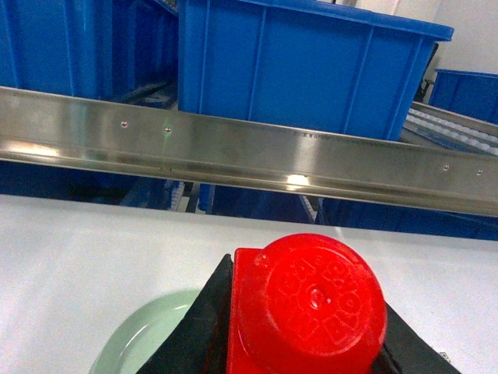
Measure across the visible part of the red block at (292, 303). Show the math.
True size: about 3.4 cm
Endpoints: (231, 303), (385, 303)
Size in the image = 385 - 231 = 154 px
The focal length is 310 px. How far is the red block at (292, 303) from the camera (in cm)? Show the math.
Distance from the camera = focal length * true size / size in the image = 310 * 3.4 / 154 = 6.8 cm
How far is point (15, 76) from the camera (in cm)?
37.2
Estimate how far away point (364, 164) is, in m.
0.451
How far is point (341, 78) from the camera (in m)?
0.400
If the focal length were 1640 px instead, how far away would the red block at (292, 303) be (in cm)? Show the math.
Distance from the camera = focal length * true size / size in the image = 1640 * 3.4 / 154 = 36.2 cm
